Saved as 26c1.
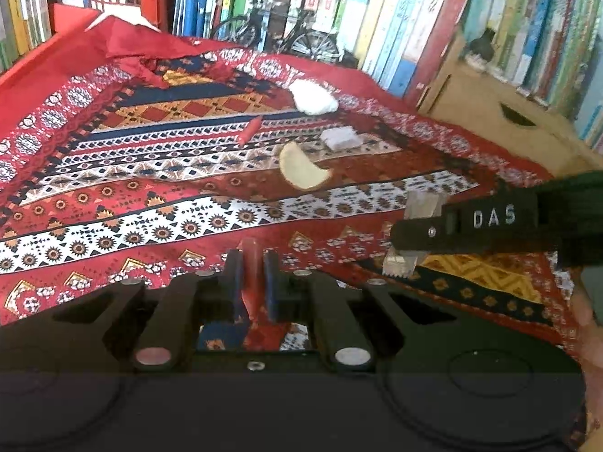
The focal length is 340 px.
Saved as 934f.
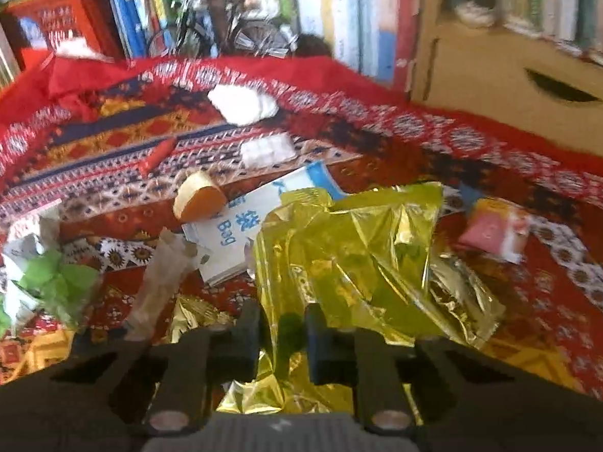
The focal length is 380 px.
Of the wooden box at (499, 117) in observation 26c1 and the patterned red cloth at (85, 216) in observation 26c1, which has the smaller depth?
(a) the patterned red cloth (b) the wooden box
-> a
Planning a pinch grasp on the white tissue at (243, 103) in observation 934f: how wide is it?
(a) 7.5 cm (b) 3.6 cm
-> b
